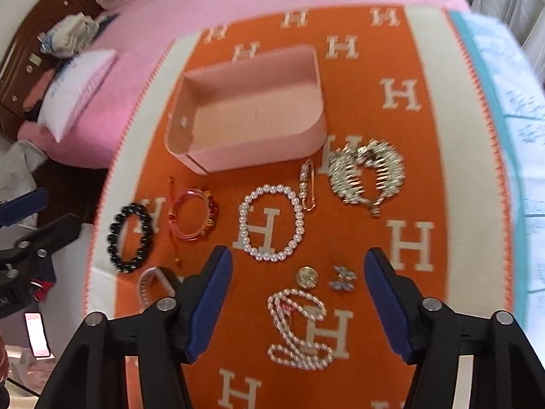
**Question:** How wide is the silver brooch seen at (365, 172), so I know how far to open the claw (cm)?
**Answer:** Maybe 7.8 cm.

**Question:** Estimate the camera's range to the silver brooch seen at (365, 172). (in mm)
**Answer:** Maybe 275 mm.

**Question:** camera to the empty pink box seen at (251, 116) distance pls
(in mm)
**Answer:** Maybe 335 mm.

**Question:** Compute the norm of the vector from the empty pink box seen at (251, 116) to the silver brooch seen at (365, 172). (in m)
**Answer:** Just about 0.164 m.

